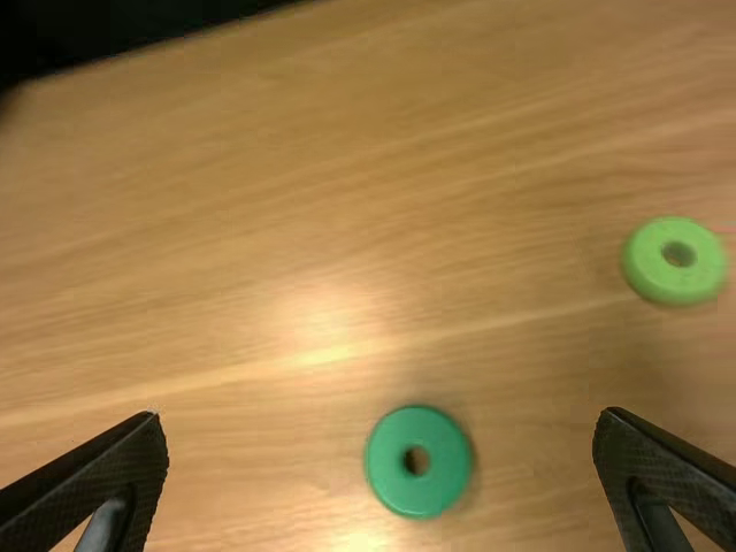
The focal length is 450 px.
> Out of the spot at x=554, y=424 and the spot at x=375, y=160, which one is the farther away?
The spot at x=375, y=160 is more distant.
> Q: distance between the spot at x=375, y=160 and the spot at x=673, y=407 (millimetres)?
Roughly 248 mm.
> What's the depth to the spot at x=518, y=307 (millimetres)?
Close to 279 mm.
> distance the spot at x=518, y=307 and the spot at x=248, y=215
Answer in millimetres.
Roughly 207 mm.
